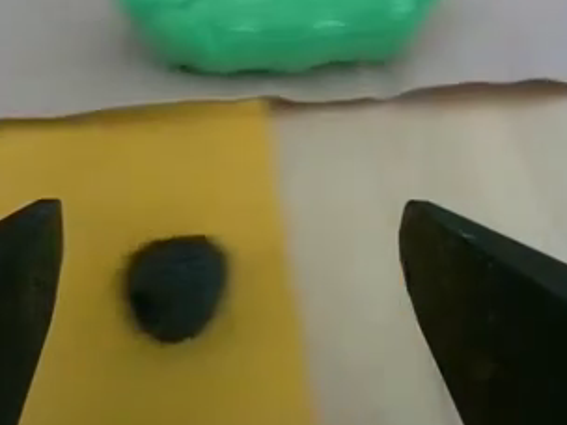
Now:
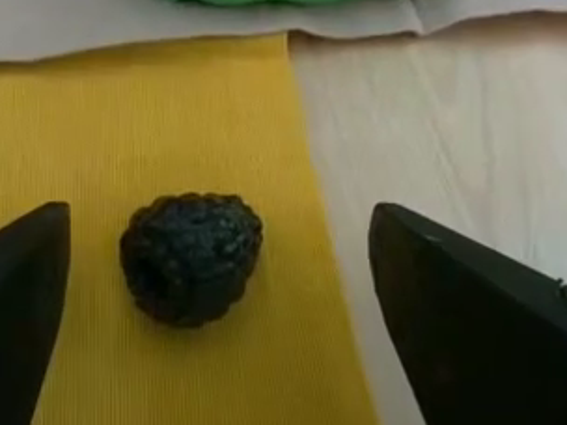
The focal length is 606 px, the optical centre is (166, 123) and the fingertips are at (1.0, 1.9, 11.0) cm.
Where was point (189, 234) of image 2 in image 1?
[174, 268]
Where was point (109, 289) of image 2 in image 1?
[102, 315]
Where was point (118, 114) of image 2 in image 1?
[120, 165]
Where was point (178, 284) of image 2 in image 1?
[161, 309]
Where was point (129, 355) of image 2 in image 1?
[119, 367]
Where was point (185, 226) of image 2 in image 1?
[171, 262]
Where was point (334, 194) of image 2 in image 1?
[297, 235]
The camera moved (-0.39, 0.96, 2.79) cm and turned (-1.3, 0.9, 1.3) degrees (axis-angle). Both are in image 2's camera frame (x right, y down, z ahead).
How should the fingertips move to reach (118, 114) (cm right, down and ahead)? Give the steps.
Match in image 1: (120, 165)
Lens distortion: small
With the camera's turn undone = (120, 165) rotated by (1.3, -0.9, -1.3) degrees = (111, 152)
Parallax in y = 152 - 114 = 38 px
Pixels from centre = 152 - 123 = 29 px
Depth = (focal length · move down - pixels from centre · move ahead) / parallax = (606 · 0.96 - 29 · 2.79) / 38 = (581.76 - 80.91) / 38 = 500.85 / 38 = 13.2 cm
Right of the camera = (x - centre x) · depth / focal length = (118 - 166) · 13.2 / 606 = -1.0 cm
Down from the camera = (y - centre y) · depth / focal length = (114 - 123) · 13.2 / 606 = -0.2 cm
Offset = (right, down, depth) - fingertips = (-1.0, -0.2, 13.2) - (1.0, 1.9, 11.0) = (-2.0, -2.1, 2.2) cm
If I closed now, would that point be between the fingertips? no
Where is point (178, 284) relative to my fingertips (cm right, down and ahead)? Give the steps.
Match in image 1: (161, 309)
Lens distortion: small
With the camera's turn undone = (161, 309) rotated by (1.3, -0.9, -1.3) degrees = (156, 294)
Parallax in x = 156 - 178 = -22 px
Pixels from centre = 156 - 166 = -10 px
Depth = (focal length · move right - pixels from centre · move ahead) / parallax = (606 · (-0.39) - (-10) · 2.79) / (-22) = (-236.34 - (-27.9)) / (-22) = -208.44 / (-22) = 9.5 cm
Right of the camera = (x - centre x) · depth / focal length = (178 - 166) · 9.5 / 606 = 0.2 cm
Down from the camera = (y - centre y) · depth / focal length = (284 - 123) · 9.5 / 606 = 2.5 cm
Offset = (right, down, depth) - fingertips = (0.2, 2.5, 9.5) - (1.0, 1.9, 11.0) = (-0.8, 0.6, -1.5) cm
If I closed now, would that point be between the fingertips? yes
